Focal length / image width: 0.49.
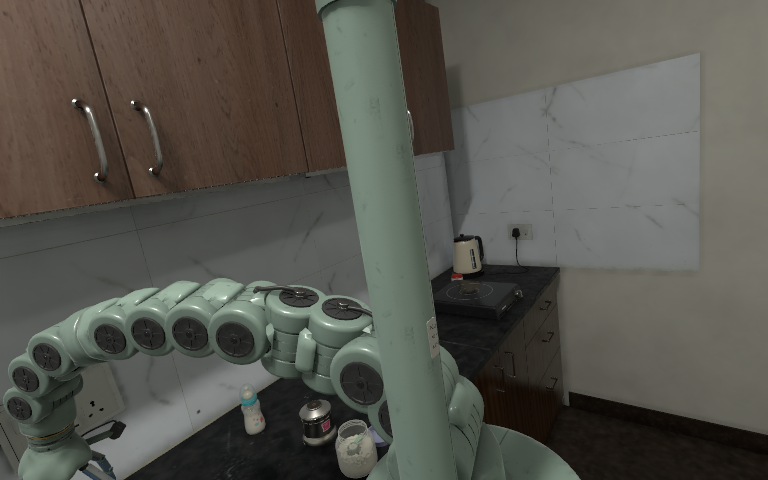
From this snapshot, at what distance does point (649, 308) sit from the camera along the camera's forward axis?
1923mm

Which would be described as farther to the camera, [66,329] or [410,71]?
[410,71]

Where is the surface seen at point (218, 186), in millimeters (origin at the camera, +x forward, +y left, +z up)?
(934, 396, 128)

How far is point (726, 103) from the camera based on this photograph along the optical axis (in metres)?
1.577

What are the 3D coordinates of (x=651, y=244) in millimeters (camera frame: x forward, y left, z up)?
(1845, -1265, -21)

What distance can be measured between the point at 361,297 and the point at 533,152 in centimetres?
118.3

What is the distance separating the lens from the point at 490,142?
7.160 ft

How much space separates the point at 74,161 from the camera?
2.213 feet

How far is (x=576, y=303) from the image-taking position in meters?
2.128

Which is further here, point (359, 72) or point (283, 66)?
point (283, 66)

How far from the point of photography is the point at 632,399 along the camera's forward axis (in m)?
2.077

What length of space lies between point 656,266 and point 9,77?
2.288m

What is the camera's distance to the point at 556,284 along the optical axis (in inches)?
85.31

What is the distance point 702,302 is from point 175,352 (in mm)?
2167

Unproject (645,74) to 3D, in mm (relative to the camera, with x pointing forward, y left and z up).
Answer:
(1702, -1141, 722)

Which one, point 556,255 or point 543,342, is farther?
point 556,255

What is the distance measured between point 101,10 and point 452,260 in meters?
2.061

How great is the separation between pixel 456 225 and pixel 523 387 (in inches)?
41.19

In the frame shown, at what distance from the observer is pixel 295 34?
1.056 m

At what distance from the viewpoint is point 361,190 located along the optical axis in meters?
0.286

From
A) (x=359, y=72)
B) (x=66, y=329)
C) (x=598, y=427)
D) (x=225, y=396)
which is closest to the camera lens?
(x=359, y=72)

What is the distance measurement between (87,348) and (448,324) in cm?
130.9

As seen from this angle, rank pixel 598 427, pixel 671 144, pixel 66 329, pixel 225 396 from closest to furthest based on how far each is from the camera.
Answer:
pixel 66 329 → pixel 225 396 → pixel 671 144 → pixel 598 427
